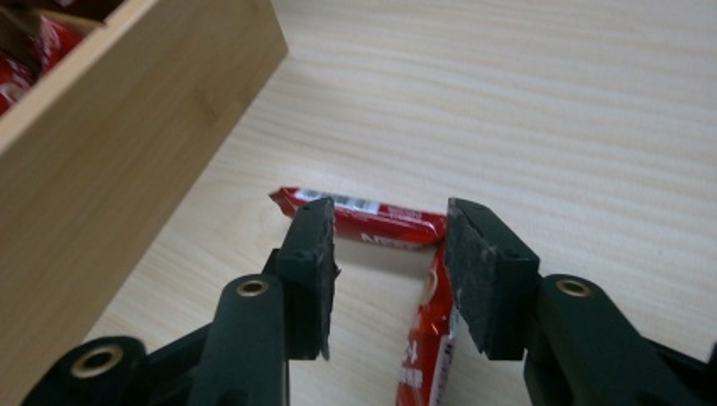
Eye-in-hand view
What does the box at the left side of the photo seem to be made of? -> The box seems to be made of light-coloured wood.
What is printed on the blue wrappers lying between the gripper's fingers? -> The wrappers are red, not blue.
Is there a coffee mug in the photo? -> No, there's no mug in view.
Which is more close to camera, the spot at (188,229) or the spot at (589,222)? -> the spot at (589,222)
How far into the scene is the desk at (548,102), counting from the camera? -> 18.3 centimetres
